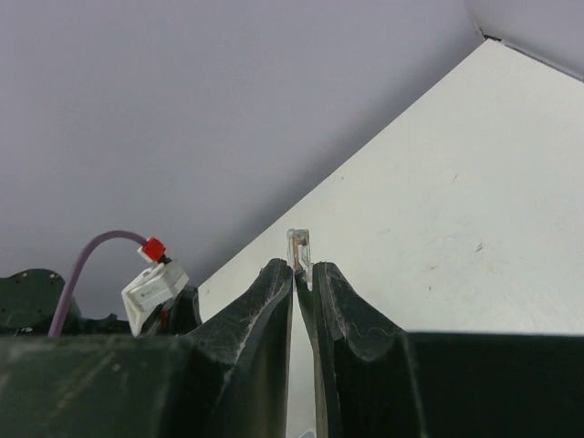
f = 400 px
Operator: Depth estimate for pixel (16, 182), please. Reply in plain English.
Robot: Measured from the camera, pixel (16, 182) is 0.634 metres away.
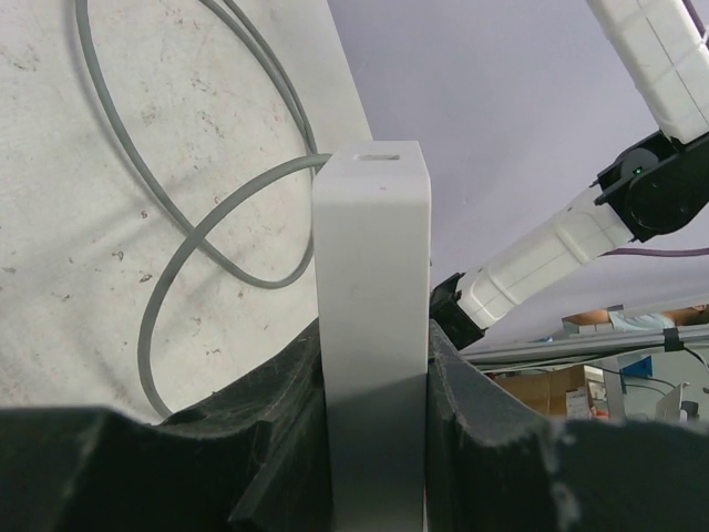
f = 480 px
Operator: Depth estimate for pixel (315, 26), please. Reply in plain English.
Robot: Measured from the camera, pixel (315, 26) is 0.642 metres away.
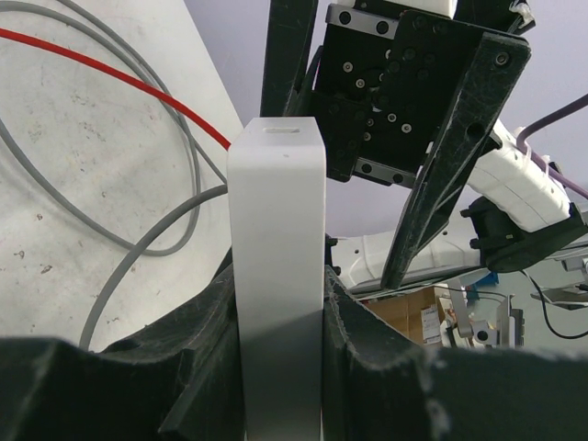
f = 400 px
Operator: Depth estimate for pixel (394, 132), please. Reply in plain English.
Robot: Measured from the camera, pixel (394, 132) is 0.224 metres away.
